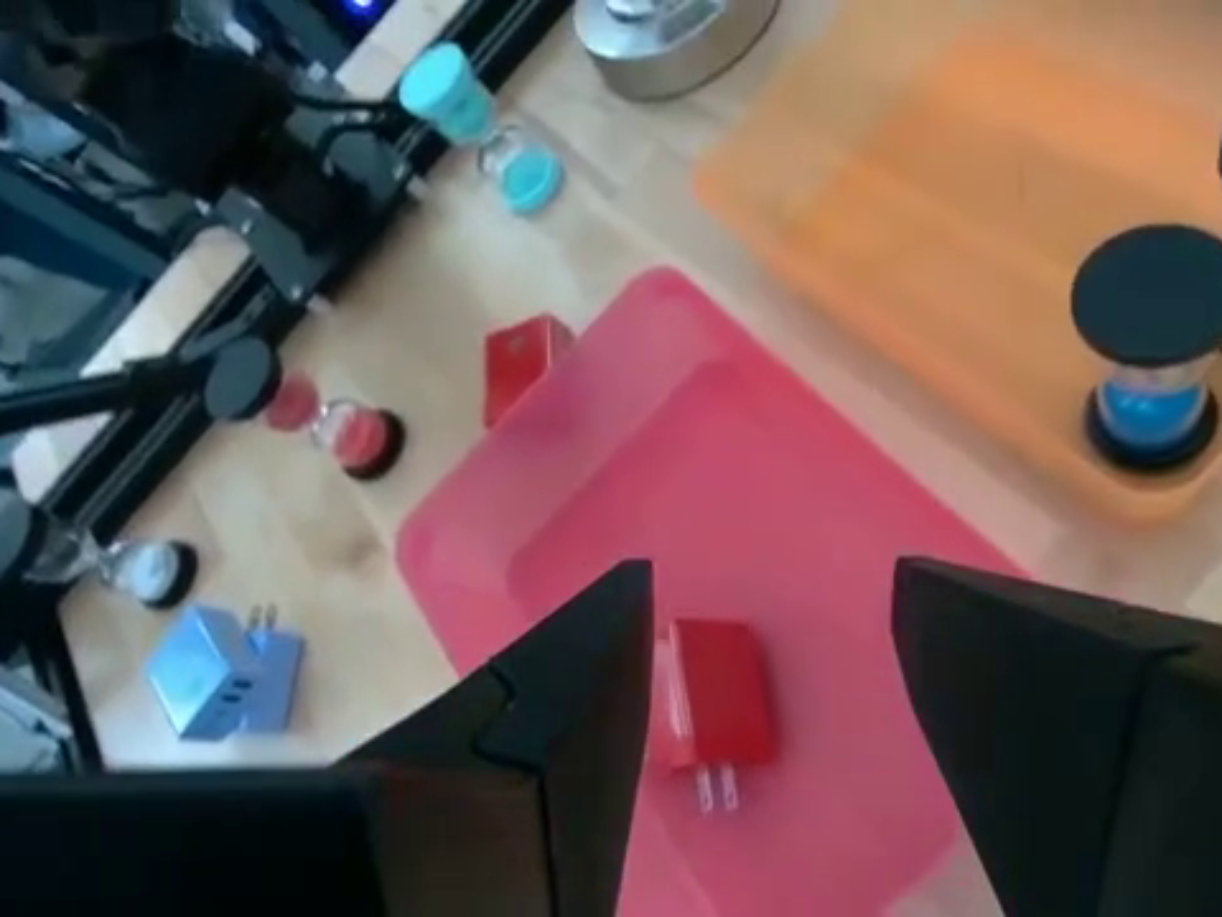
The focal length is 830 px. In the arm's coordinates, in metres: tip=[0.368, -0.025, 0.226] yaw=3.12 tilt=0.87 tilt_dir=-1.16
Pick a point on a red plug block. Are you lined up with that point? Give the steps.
Red plug block: pixel (716, 701)
Spot straight below the gripper: (1026, 740)
Error right in the picture ≈ -0.107 m
Error up in the picture ≈ 0.015 m
Picture right, in the arm's axes = (cos(yaw), sin(yaw)) = (cos(3.12), sin(3.12)) = (-1.000, 0.022)
Picture up, in the arm's axes = (-sin(yaw), cos(yaw)) = (-0.022, -1.000)
Move = error right × picture right + error up × picture up = -0.107 × (-1.000, 0.022) + 0.015 × (-0.022, -1.000) = (0.107, -0.017) m
Goal = tip + move = (0.368, -0.025) + (0.107, -0.017) = (0.475, -0.042) m
Length of the move = √(0.107² + (-0.017)²) = 0.108 m
Lined up (within 0.02 m)? 0.108 ≥ 0.02, so no
